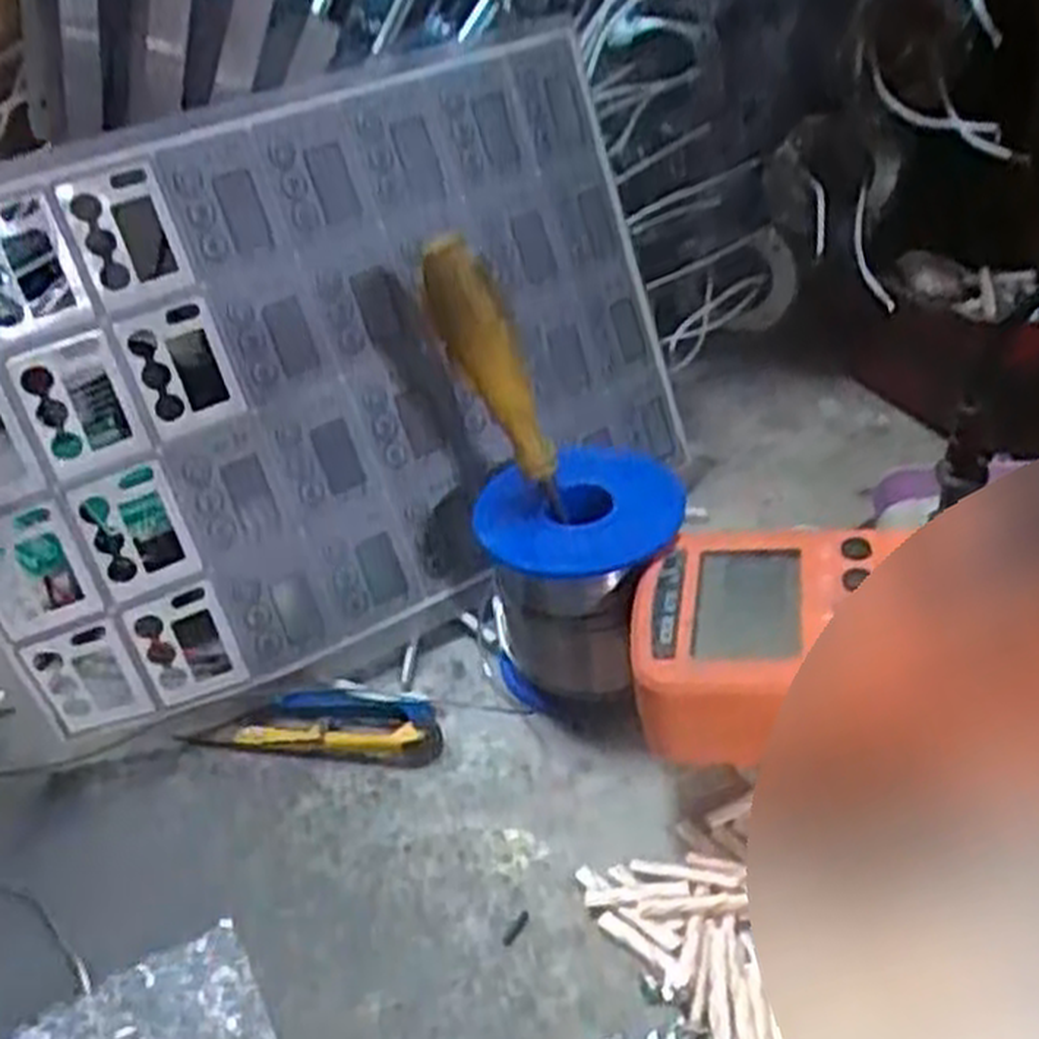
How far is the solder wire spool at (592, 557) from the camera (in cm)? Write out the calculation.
Edge pixels: (579, 446), (579, 701)
True span ≈ 8.4 cm
Apparent span = 701 - 446 = 255 px
Focal length ≈ 1110 px
Distance from the camera = focal length * true span / apparent span = 1110 * 8.4 / 255 = 36.6 cm
